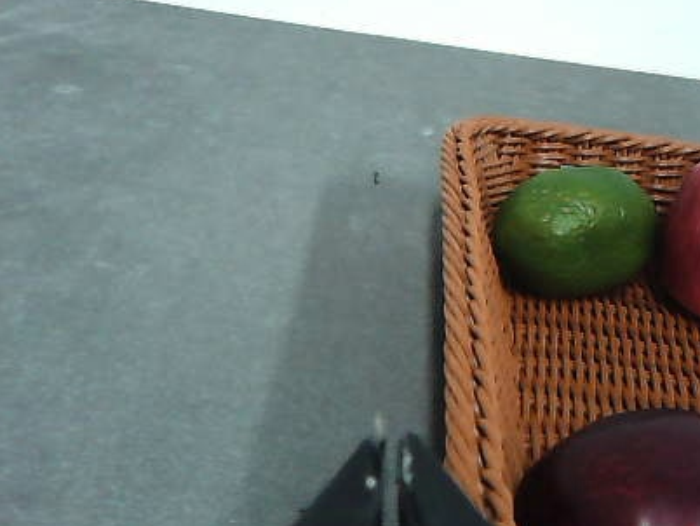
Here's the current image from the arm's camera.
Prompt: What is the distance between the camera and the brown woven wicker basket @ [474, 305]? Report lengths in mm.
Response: 255mm

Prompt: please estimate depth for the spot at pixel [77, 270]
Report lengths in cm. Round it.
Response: 36cm

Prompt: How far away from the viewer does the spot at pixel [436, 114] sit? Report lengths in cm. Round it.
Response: 58cm

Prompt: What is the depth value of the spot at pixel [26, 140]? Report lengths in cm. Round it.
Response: 47cm

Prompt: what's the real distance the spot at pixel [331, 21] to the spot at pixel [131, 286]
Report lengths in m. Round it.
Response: 0.44m

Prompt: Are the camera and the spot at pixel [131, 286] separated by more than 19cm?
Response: yes

